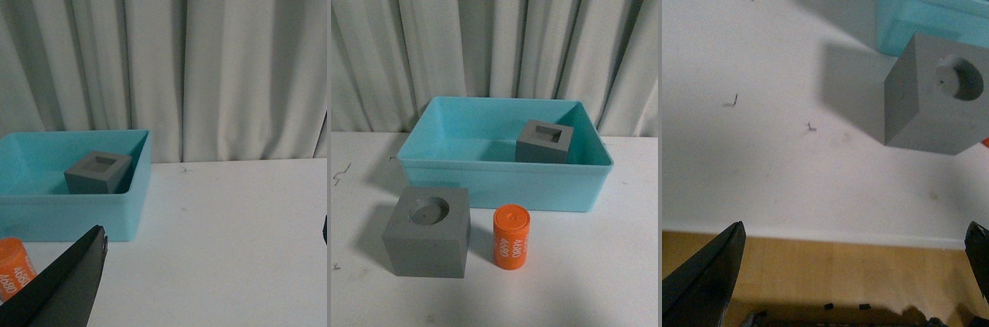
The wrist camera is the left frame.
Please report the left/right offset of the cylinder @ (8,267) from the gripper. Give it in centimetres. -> Left 21.7 cm
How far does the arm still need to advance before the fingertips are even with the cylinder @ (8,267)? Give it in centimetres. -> 14.3 cm
